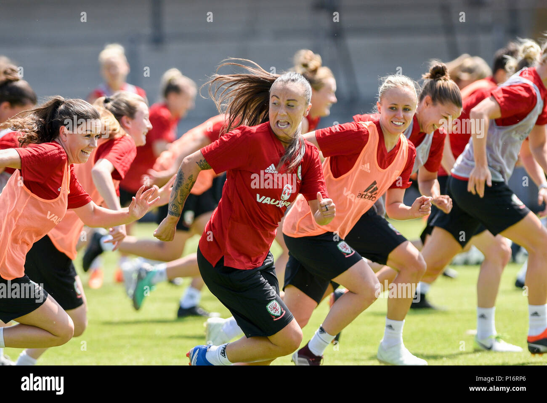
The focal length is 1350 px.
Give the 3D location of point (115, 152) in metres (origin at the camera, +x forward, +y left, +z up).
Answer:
(8.87, 1.04, 0.32)

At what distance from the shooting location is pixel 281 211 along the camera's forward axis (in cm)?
742

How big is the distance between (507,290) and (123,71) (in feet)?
20.0

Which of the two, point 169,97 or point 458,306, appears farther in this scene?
point 169,97

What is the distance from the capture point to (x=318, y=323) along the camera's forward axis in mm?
12570

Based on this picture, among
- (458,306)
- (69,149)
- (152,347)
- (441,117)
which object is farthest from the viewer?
(458,306)

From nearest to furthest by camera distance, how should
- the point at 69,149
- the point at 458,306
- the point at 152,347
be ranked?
the point at 69,149 → the point at 152,347 → the point at 458,306

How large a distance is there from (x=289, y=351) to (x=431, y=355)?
2.81 m

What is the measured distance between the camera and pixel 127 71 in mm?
19297

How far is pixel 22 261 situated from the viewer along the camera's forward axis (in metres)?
7.48

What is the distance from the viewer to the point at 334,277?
27.1 feet

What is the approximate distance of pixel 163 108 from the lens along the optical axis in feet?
59.6

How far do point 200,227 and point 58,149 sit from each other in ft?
21.8

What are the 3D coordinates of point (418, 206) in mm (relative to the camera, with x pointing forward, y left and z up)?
(8250, -880, -29)

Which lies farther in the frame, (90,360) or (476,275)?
(476,275)

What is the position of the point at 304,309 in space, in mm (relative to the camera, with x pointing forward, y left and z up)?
(8984, -205, -716)

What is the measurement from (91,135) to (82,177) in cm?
190

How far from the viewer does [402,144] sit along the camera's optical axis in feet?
28.2

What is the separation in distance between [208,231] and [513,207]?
278 cm

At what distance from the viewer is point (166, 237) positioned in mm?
7273

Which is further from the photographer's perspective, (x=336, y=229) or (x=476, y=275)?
(x=476, y=275)

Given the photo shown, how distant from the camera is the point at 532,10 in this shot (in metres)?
39.2

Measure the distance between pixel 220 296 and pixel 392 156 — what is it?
1.71 meters
